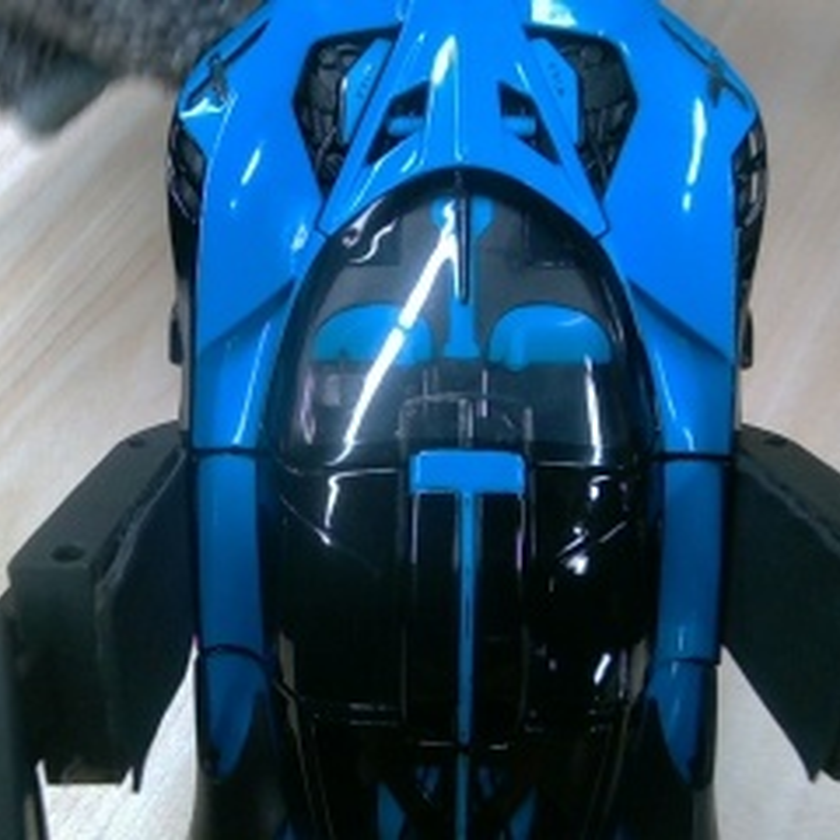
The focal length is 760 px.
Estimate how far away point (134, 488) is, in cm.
7.4
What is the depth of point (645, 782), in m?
0.08
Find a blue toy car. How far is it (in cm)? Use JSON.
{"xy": [470, 169], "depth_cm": 7.6}
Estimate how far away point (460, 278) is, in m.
0.07
